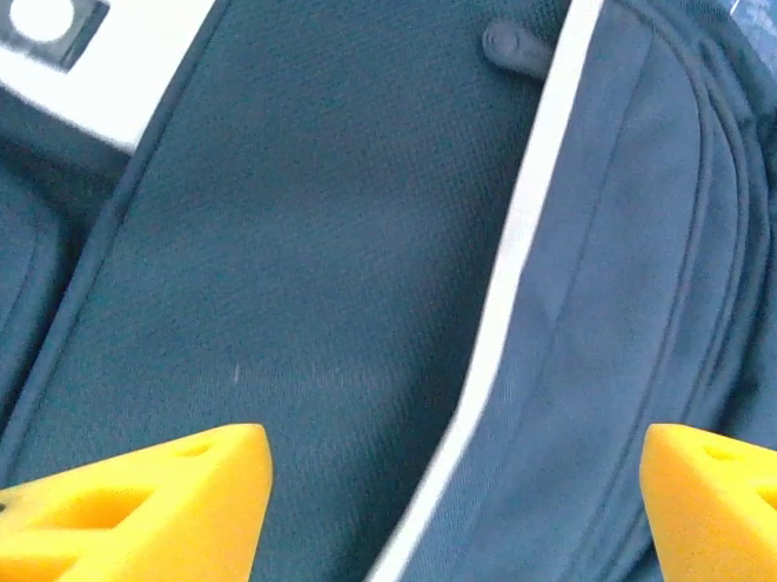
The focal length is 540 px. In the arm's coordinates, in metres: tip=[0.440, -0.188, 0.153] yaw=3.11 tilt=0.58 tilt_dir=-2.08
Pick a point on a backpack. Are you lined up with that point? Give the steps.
Backpack: at (455, 218)
Spot straight below the gripper: (385, 386)
Offset right in the image ≈ 0.021 m
Offset up in the image ≈ 0.048 m
Image right, in the arm's axes = (cos(yaw), sin(yaw)) = (cos(3.11), sin(3.11)) = (-1.000, 0.032)
Image up, in the arm's axes = (-sin(yaw), cos(yaw)) = (-0.032, -1.000)
Move = offset right × image right + offset up × image up = 0.021 × (-1.000, 0.032) + 0.048 × (-0.032, -1.000) = (-0.023, -0.047) m
New position = tip + move = (0.440, -0.188) + (-0.023, -0.047) = (0.417, -0.235) m
Length of the move = √((-0.023)² + (-0.047)²) = 0.052 m
Lined up (within 0.02 m)? 0.052 ≥ 0.02, so no
